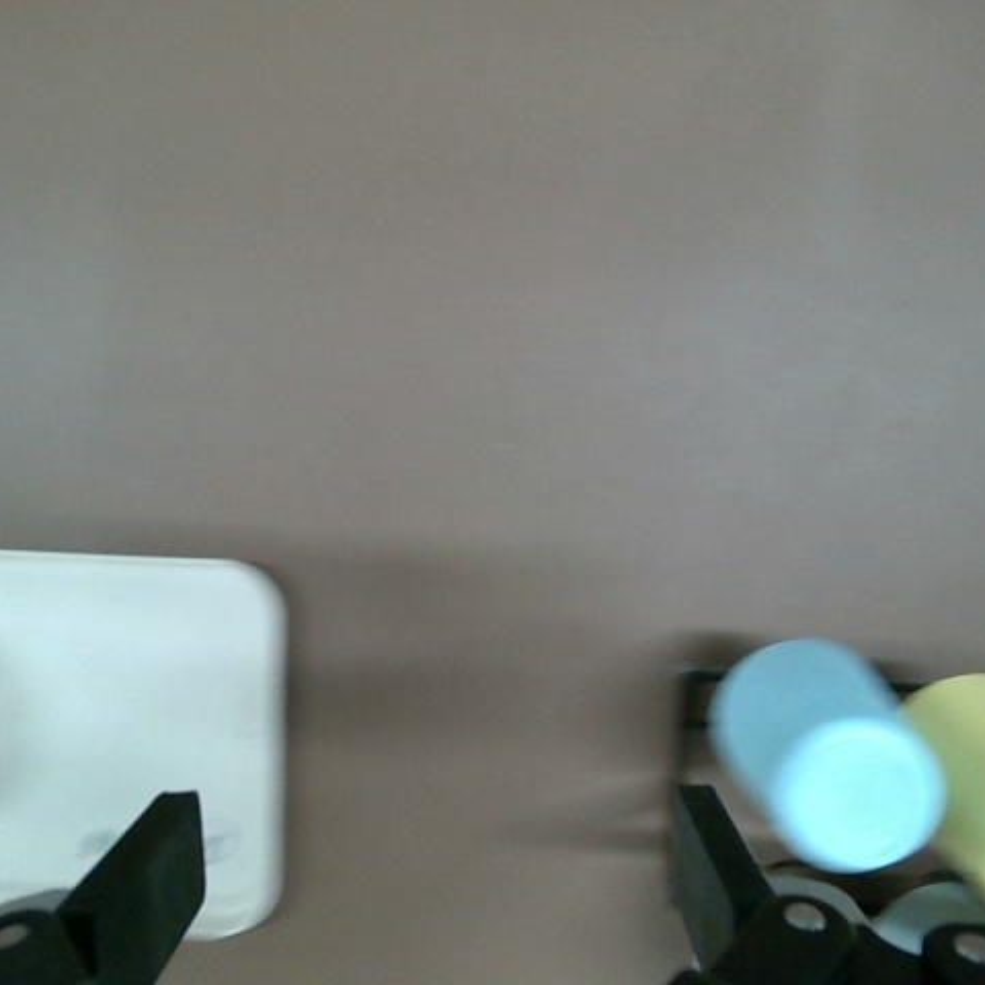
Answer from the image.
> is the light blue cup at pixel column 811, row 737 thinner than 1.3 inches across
No.
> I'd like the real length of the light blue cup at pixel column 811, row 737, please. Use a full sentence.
Taking its longest dimension, the light blue cup at pixel column 811, row 737 measures about 3.9 inches.
